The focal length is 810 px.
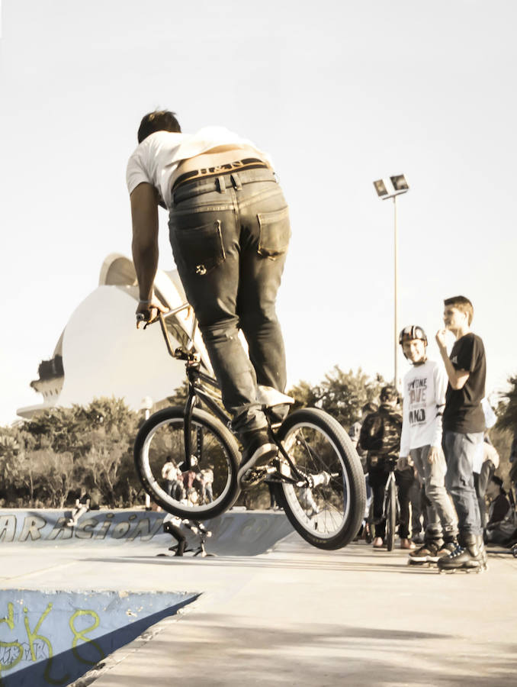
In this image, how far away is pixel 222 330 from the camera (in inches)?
94.7

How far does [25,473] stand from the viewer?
40906mm

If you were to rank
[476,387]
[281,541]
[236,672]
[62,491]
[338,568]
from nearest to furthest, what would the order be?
[236,672] → [476,387] → [338,568] → [281,541] → [62,491]

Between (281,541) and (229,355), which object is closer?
(229,355)

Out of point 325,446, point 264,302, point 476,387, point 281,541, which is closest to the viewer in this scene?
point 264,302

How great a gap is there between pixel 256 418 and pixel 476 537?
7.28 meters

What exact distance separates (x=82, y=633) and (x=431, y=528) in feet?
15.1

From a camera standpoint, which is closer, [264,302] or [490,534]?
[264,302]

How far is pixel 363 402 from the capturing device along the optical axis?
1321 inches

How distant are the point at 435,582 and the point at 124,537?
18.0 meters

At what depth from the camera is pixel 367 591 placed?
852 centimetres

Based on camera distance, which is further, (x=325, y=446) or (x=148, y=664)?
(x=148, y=664)

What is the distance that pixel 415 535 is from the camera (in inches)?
538

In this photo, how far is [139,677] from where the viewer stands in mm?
5258

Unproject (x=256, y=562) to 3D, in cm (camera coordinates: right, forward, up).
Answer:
(-3, 1203, -326)

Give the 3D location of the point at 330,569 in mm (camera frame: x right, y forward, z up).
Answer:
(943, 10578, -2959)

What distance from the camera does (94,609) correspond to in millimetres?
10000

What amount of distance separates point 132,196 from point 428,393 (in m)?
3.75

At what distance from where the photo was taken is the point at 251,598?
8.22 m

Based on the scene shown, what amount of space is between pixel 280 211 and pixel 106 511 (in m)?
26.5

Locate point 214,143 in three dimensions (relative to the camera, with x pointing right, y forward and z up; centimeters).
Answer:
(-13, 245, 61)

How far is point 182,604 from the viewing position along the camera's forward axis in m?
9.30

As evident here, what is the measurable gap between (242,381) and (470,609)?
567cm
